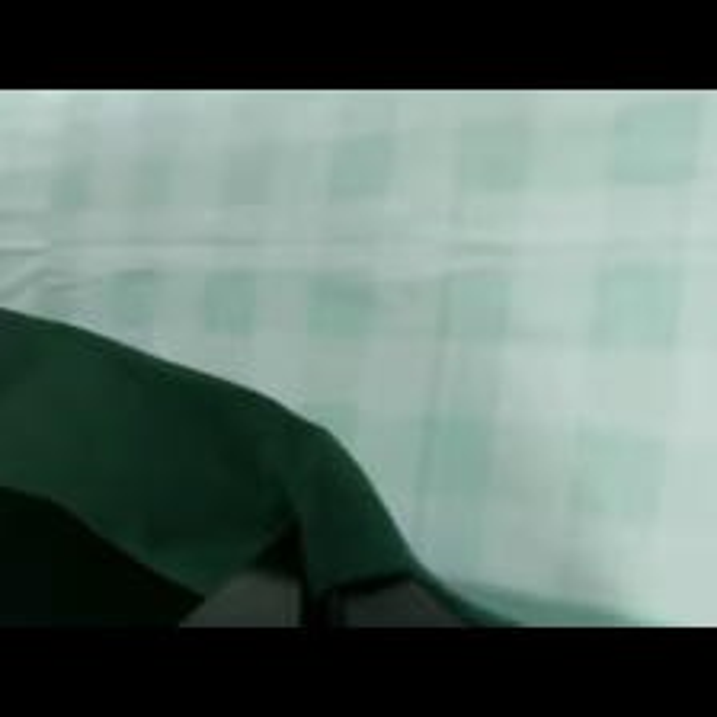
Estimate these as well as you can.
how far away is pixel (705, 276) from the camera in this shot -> 34.0 cm
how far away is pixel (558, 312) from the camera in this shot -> 36.9 cm
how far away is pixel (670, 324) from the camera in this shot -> 34.4 cm
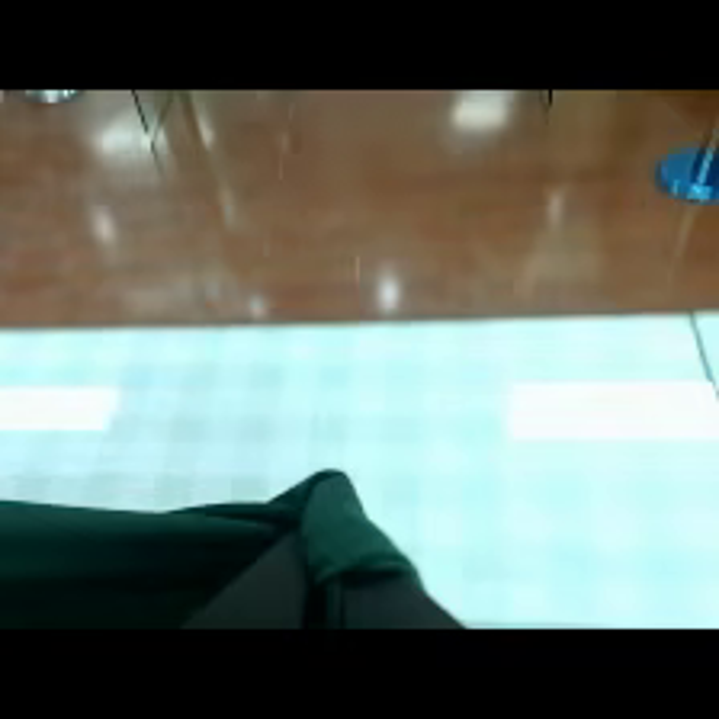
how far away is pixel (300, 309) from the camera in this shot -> 92.0 cm
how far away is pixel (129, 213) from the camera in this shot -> 108.1 cm
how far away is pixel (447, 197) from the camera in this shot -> 102.9 cm
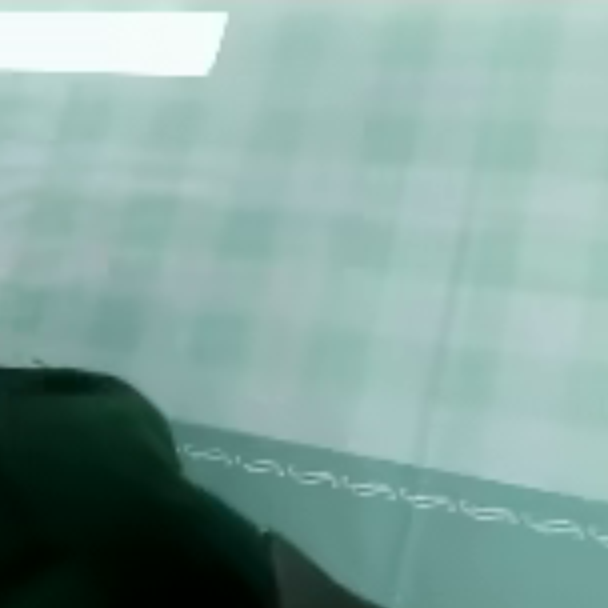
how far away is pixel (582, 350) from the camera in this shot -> 53.2 cm
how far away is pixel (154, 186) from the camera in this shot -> 64.8 cm
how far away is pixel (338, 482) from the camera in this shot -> 53.6 cm
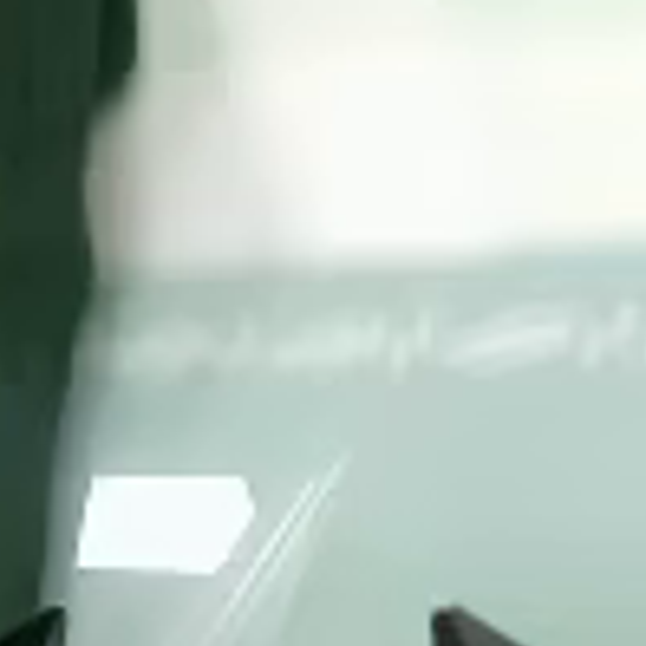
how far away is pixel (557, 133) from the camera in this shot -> 25.2 cm
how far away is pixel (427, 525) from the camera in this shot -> 30.2 cm
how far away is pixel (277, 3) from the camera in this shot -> 25.7 cm
